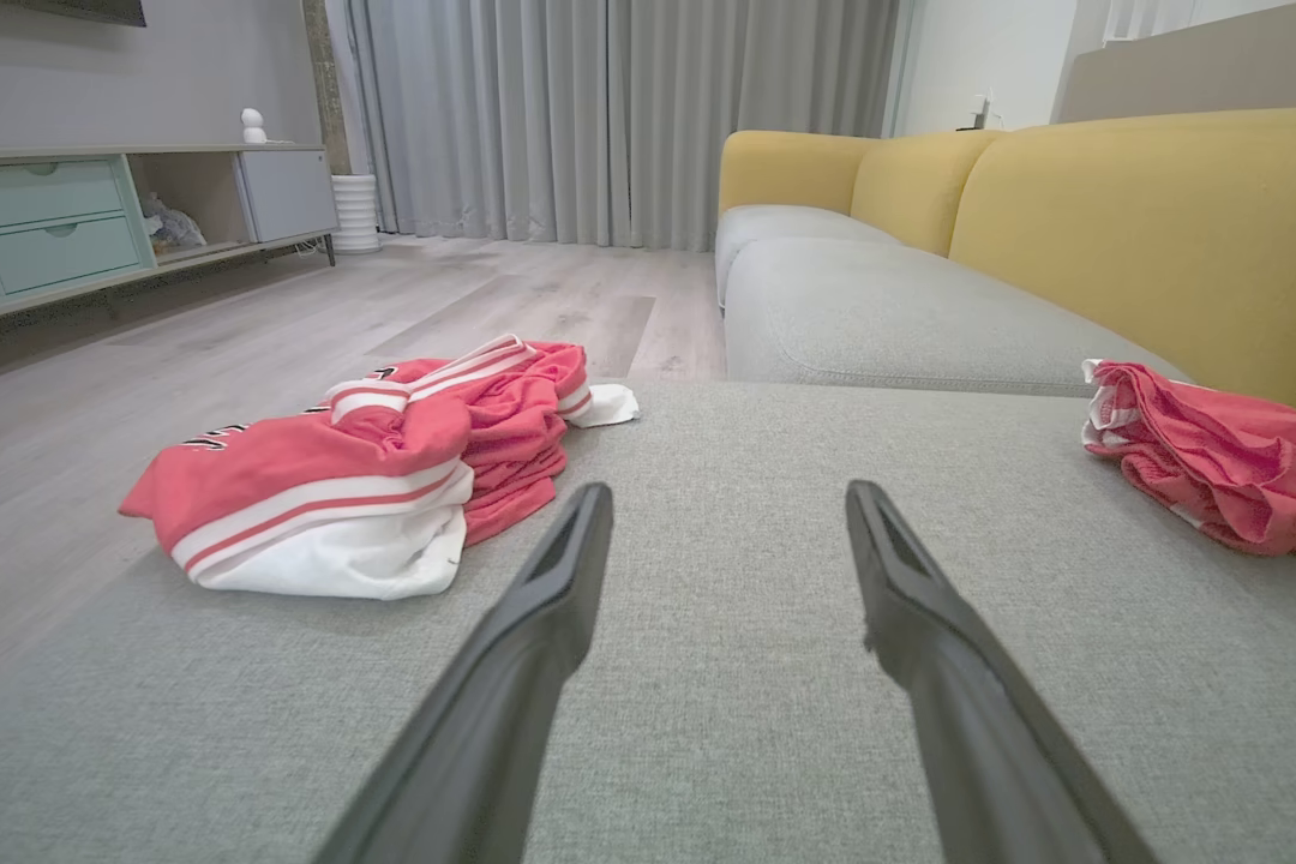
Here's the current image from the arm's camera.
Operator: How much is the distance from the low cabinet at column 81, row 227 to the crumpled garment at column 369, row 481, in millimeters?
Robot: 2166
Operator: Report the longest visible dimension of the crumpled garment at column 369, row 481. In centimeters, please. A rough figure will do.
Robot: 25
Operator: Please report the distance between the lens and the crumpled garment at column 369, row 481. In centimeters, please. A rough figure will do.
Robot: 24
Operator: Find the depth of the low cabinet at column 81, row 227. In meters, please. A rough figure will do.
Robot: 1.50
